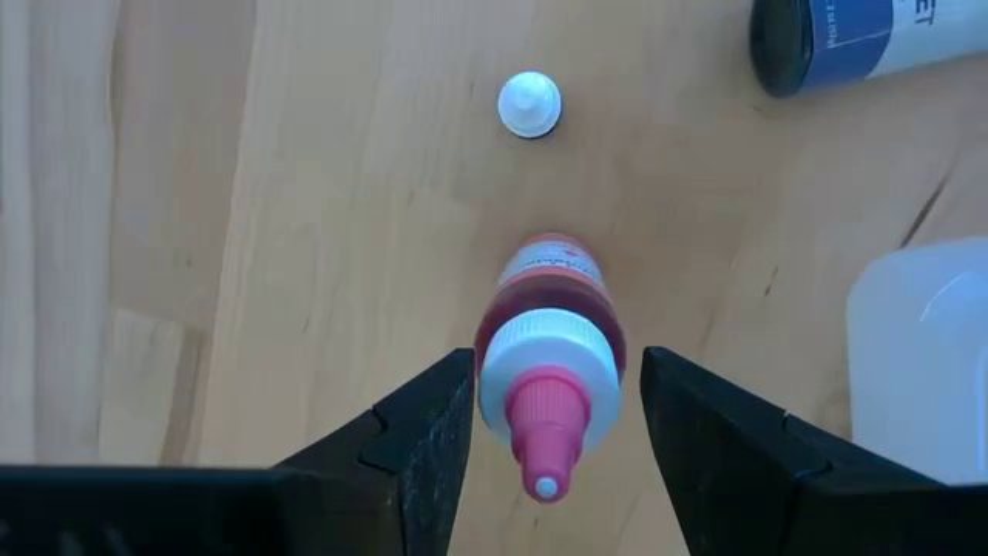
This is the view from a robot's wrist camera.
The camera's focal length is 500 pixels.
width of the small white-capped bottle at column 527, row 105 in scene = 1.9 cm
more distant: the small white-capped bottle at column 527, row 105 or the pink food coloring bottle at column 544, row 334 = the small white-capped bottle
